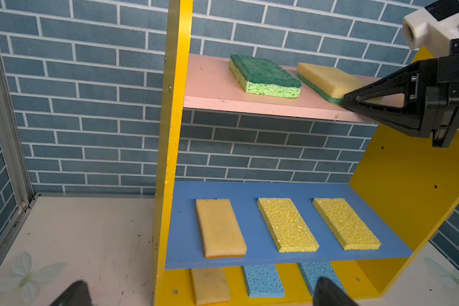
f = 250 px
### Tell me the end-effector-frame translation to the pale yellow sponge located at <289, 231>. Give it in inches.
Measured from the fingertips in the gripper frame, the pale yellow sponge located at <289, 231> lies 7.0 inches right, 10.5 inches down and 11.6 inches forward.

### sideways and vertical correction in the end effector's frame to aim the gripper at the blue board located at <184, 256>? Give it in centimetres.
Aligning the claw with the blue board located at <184, 256> in the tool frame takes 2.0 centimetres left and 26.0 centimetres down.

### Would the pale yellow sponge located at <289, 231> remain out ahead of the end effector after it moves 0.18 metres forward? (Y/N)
Y

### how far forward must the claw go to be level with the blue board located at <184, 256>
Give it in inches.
Roughly 9.4 inches ahead of the tips.

